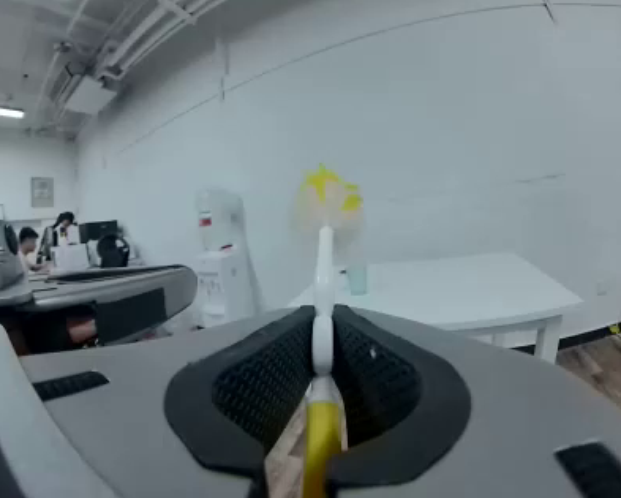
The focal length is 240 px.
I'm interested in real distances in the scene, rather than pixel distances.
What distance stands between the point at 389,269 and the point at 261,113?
4.513 feet

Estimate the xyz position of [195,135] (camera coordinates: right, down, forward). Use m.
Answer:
(-1.051, -0.969, 1.862)

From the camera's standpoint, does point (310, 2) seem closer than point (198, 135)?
Yes

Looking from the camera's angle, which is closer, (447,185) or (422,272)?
(422,272)

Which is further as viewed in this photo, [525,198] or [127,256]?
[127,256]

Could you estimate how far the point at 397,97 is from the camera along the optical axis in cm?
114.9

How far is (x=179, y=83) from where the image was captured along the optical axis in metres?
1.863

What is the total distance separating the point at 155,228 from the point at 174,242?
366 millimetres

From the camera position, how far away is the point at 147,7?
4.094 feet

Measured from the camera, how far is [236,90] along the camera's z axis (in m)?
1.596

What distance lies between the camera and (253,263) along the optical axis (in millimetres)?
1830

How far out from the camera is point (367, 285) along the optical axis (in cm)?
89.9

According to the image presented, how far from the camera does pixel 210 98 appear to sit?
171.9 cm

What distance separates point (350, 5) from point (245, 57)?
0.921m

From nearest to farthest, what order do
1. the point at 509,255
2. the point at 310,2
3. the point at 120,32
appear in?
the point at 509,255
the point at 310,2
the point at 120,32

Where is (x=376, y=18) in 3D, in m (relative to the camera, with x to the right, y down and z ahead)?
(0.423, -1.451, 1.049)

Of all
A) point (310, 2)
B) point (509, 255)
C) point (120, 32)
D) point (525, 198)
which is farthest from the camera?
point (120, 32)

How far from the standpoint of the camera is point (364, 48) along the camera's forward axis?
44.90 inches

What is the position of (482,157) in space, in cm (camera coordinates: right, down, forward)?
(93.3, -45.4, 104.5)

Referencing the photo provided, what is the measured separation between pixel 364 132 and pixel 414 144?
0.310 m

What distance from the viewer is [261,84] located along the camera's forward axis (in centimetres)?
149.3

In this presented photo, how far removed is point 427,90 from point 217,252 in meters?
1.726

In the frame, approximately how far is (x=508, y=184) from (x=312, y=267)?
4.207 ft
